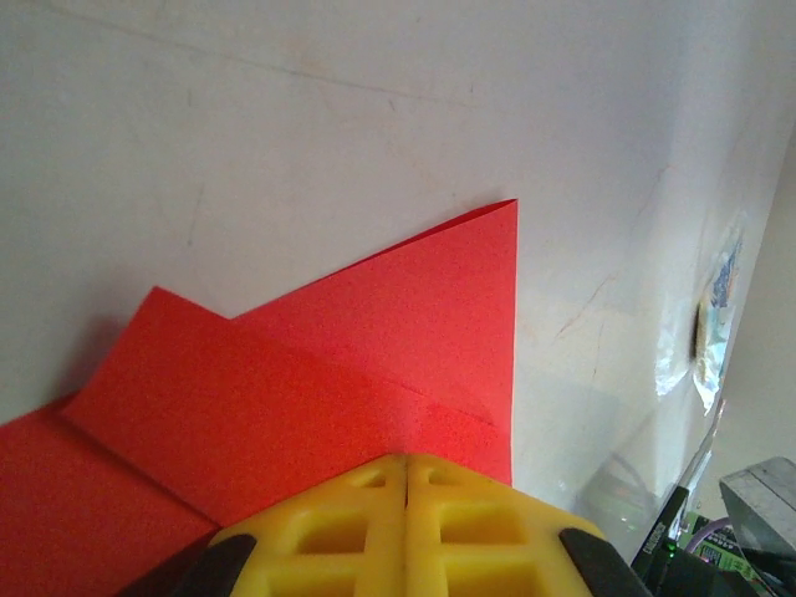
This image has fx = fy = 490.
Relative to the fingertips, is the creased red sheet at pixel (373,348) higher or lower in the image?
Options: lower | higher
higher
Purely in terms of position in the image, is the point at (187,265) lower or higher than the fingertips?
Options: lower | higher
higher
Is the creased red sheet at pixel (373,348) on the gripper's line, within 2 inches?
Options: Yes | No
Yes
